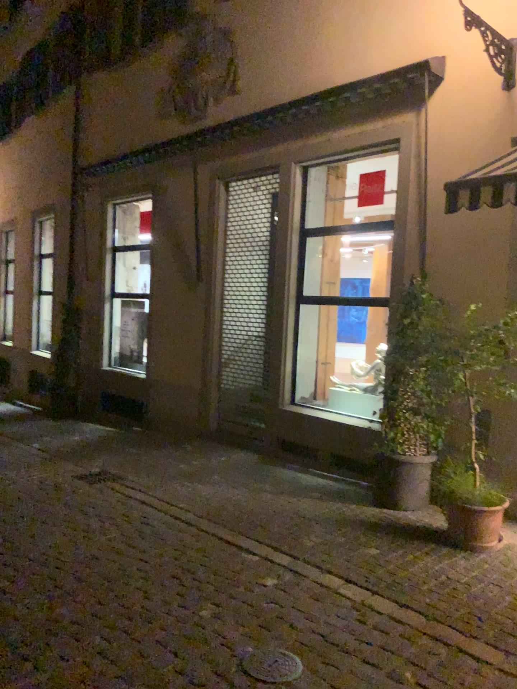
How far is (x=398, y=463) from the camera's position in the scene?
467 cm

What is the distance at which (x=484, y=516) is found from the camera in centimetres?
427

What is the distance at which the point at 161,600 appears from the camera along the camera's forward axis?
137 inches

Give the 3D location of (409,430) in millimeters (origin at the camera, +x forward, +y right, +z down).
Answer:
(4375, 1154, 713)

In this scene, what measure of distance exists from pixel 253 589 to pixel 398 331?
2277 mm

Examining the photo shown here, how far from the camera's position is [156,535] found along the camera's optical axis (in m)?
4.52

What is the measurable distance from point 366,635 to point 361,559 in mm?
988

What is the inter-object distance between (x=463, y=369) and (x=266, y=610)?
90.7 inches

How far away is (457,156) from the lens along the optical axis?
4.19 metres

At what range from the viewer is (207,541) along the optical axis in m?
4.45

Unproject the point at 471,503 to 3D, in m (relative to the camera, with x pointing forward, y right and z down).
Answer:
(4.20, 1.56, 1.22)

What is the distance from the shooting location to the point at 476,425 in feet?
14.9

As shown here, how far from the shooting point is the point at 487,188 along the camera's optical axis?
3941 millimetres

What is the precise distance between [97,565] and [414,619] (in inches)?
82.5

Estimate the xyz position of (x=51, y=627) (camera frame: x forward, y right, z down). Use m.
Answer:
(3.10, -1.11, 1.56)

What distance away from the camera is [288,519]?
4.86m
